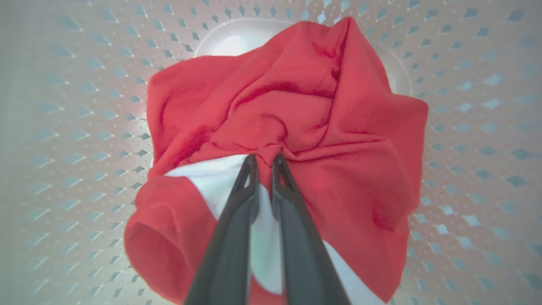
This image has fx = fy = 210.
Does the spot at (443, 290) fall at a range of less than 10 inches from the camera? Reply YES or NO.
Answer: YES.
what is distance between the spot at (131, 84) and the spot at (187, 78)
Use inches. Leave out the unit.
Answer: 1.5
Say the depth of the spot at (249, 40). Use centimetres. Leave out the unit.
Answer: 17.4
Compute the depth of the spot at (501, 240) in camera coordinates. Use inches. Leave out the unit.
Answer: 3.2
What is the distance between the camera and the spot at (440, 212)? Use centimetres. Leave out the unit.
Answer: 11.6
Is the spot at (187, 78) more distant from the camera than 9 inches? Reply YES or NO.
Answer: NO.
